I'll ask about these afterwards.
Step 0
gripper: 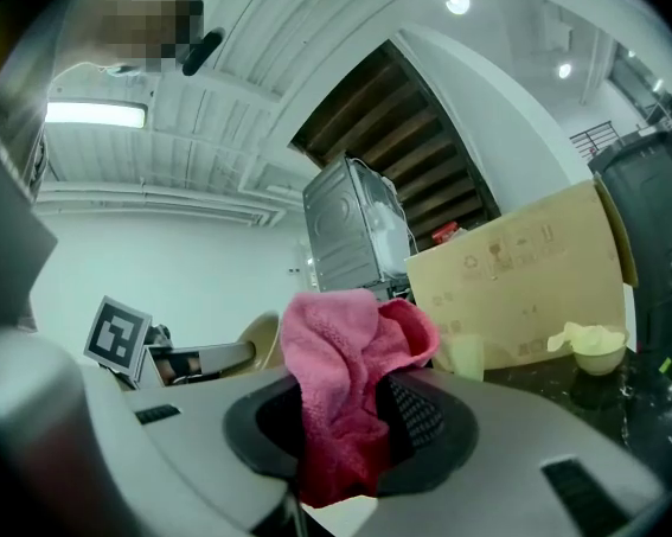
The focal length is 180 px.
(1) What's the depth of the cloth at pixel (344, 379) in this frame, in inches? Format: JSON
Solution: {"estimate_in": 3.0}
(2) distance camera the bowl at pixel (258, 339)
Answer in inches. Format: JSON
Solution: {"estimate_in": 8.8}
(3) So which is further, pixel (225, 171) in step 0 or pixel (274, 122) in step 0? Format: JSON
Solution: {"estimate": "pixel (225, 171) in step 0"}
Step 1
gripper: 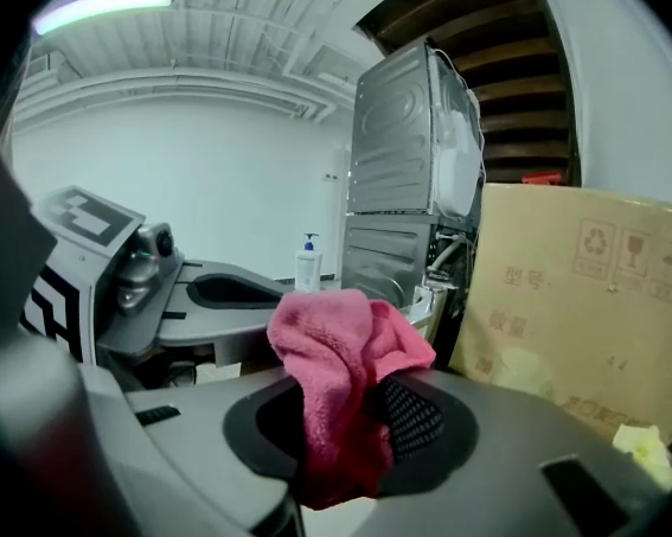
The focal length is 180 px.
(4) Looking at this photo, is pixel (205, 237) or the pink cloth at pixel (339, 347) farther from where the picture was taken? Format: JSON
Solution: {"estimate": "pixel (205, 237)"}
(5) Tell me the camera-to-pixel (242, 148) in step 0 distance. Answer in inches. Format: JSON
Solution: {"estimate_in": 64.2}
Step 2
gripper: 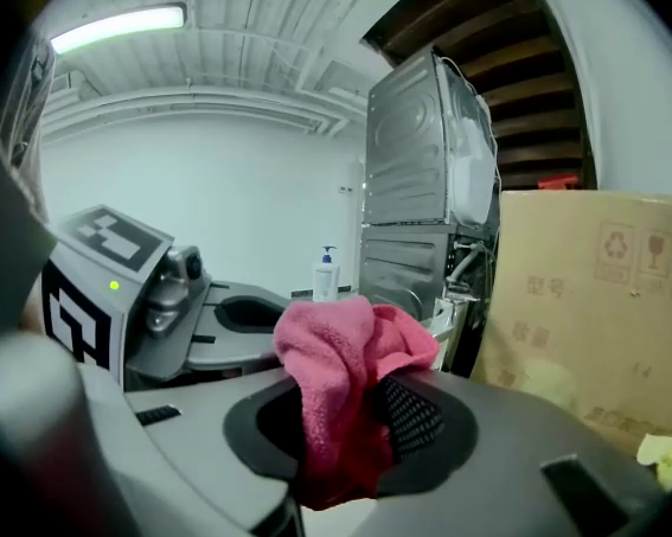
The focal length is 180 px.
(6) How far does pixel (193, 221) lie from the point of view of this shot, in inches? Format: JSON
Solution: {"estimate_in": 67.4}
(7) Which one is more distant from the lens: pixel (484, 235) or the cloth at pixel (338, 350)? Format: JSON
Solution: {"estimate": "pixel (484, 235)"}
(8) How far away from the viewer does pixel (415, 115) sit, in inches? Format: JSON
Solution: {"estimate_in": 21.9}
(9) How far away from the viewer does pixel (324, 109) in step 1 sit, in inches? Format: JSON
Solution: {"estimate_in": 68.2}
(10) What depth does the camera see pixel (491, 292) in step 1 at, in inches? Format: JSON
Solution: {"estimate_in": 8.6}
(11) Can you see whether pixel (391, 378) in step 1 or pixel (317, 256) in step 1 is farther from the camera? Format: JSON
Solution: {"estimate": "pixel (317, 256) in step 1"}
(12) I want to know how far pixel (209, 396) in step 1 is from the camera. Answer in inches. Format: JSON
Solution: {"estimate_in": 2.1}
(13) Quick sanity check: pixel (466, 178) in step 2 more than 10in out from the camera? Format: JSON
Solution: {"estimate": true}
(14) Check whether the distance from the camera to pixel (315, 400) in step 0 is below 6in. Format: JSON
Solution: {"estimate": true}
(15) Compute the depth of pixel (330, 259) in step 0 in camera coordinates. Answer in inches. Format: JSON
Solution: {"estimate_in": 42.2}
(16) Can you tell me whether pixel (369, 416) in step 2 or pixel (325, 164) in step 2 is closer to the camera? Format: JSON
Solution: {"estimate": "pixel (369, 416) in step 2"}
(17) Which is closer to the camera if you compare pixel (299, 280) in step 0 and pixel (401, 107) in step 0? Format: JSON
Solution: {"estimate": "pixel (401, 107) in step 0"}
